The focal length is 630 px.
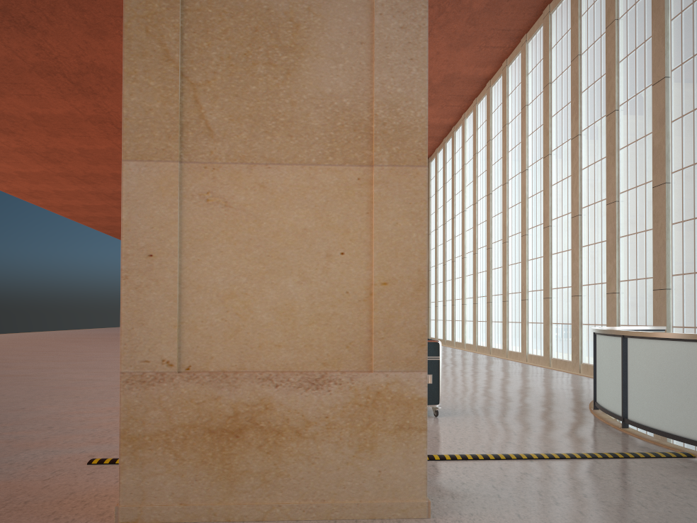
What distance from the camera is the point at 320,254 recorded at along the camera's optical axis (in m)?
6.29

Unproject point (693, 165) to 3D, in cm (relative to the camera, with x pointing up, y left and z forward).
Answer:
(295, -1066, 1962)

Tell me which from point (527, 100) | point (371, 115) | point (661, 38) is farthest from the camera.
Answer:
point (527, 100)

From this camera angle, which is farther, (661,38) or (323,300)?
(661,38)

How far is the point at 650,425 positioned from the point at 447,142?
45912mm

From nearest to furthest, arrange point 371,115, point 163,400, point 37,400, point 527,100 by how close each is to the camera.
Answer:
point 163,400, point 371,115, point 37,400, point 527,100

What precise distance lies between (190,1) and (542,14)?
98.5 feet

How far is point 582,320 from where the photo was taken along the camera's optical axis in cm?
2698

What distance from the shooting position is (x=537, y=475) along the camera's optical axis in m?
7.79

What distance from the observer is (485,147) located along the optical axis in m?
42.6

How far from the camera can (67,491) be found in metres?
6.97

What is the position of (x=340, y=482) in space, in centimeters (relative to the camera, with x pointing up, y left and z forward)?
(-219, 8, 608)

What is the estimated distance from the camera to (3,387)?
672 inches

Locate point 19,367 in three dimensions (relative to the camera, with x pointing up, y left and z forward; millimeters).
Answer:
(-4076, 12668, 23887)

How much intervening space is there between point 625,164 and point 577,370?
8946 millimetres

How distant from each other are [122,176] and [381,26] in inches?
117

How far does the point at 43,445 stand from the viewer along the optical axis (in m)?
9.49

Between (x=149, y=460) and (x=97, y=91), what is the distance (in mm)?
43038

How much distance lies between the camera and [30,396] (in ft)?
50.2

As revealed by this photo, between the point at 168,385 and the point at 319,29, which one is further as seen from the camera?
the point at 319,29

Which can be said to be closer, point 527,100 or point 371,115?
point 371,115

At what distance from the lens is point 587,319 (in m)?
26.6

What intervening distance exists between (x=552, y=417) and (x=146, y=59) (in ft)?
32.8
